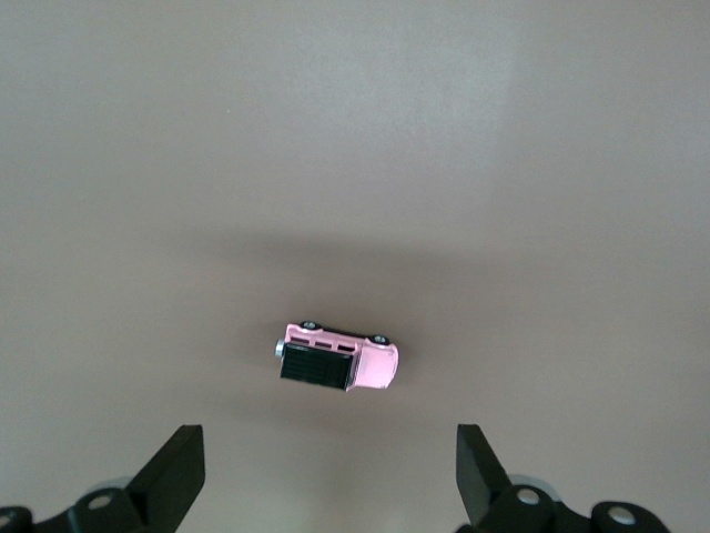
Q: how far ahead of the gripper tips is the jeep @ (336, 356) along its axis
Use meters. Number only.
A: 0.270
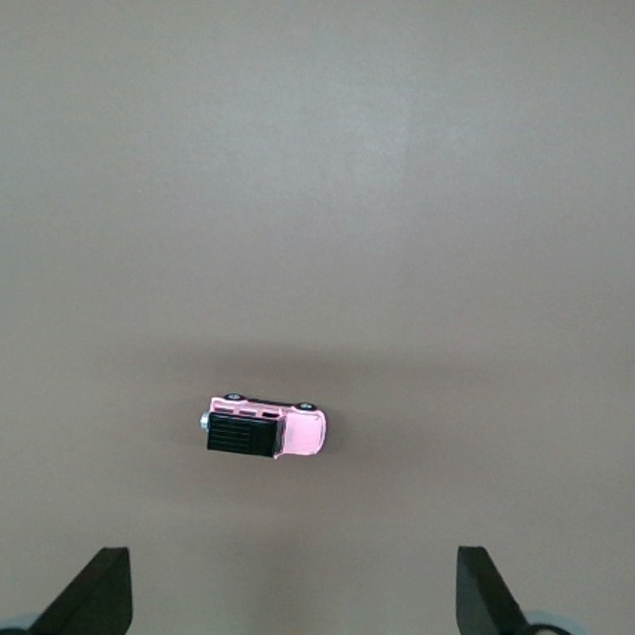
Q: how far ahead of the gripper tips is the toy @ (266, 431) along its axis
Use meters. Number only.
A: 0.404
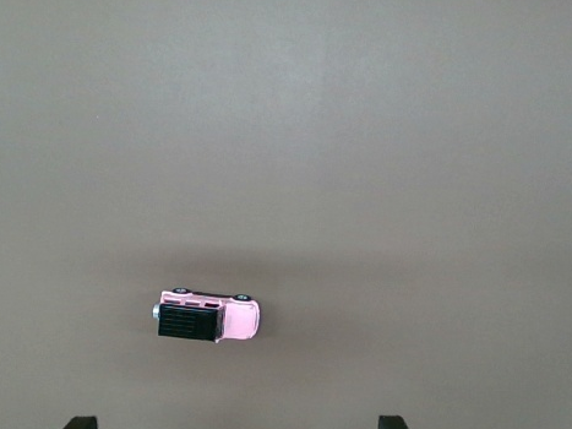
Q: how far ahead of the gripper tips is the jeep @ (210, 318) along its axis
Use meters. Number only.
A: 0.407
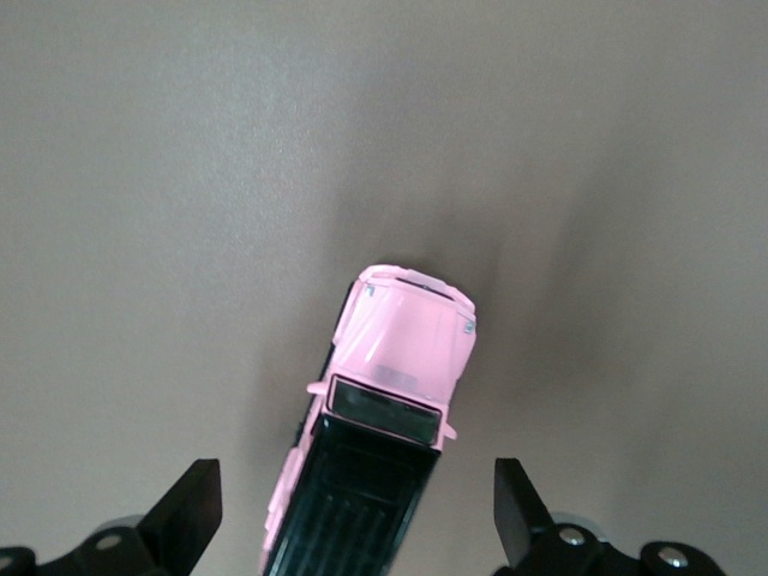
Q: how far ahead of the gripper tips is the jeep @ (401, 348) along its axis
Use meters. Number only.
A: 0.009
